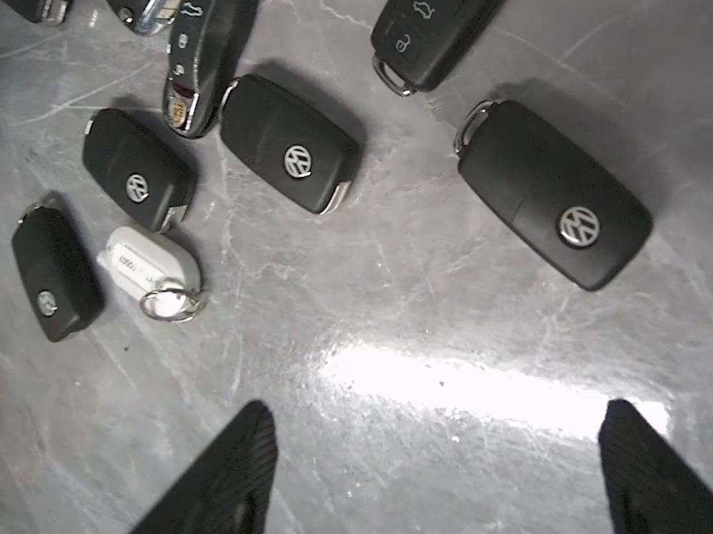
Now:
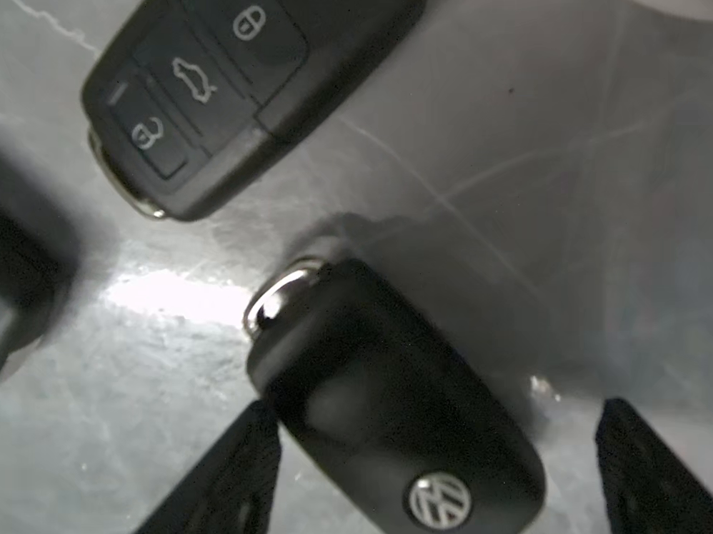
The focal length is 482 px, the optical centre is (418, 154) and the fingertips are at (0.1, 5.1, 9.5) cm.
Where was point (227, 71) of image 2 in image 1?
out of view
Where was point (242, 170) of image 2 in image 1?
[451, 51]
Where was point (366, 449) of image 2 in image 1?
[527, 202]
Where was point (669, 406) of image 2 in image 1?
out of view
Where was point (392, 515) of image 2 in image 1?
[551, 241]
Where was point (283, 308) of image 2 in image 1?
[473, 135]
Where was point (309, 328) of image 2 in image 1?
[489, 132]
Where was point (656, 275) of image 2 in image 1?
[708, 79]
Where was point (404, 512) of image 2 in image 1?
[558, 237]
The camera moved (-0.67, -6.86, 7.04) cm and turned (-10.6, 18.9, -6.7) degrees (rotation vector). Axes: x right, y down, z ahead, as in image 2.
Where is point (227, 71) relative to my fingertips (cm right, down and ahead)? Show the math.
Same point in image 1: out of view, so can't triangulate
Estimated depth ≈ 8.0 cm
Right of the camera = (x - centre x) × depth / focal length = (227 - 418) × 8.0 / 482 = -3.2 cm
Down from the camera = (y - centre y) × depth / focal length = (71 - 154) × 8.0 / 482 = -1.4 cm
Offset = (right, down, depth) - fingertips = (-3.2, -1.4, 8.0) - (0.1, 5.1, 9.5) = (-3.3, -6.5, -1.5) cm
Is that point where the fingertips would close? no
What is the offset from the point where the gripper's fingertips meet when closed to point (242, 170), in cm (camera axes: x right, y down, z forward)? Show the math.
Same point in image 1: (451, 51)
Lens distortion: small
With the camera's turn undone = (451, 51) rotated by (10.6, -18.9, 6.7) degrees = (305, -57)
Parallax in y = -57 - 170 = -227 px
Pixels from centre = -57 - 154 = -211 px
Depth = (focal length × move down - pixels from centre × move ahead) / parallax = (482 × (-6.86) - (-211) × 7.04) / (-227) = (-3306.52 - (-1485.44)) / (-227) = -1821.08 / (-227) = 8.0 cm
Right of the camera = (x - centre x) × depth / focal length = (242 - 418) × 8.0 / 482 = -2.9 cm
Down from the camera = (y - centre y) × depth / focal length = (170 - 154) × 8.0 / 482 = 0.3 cm
Offset = (right, down, depth) - fingertips = (-2.9, 0.3, 8.0) - (0.1, 5.1, 9.5) = (-3.0, -4.8, -1.5) cm
Is that point where the fingertips would close? no
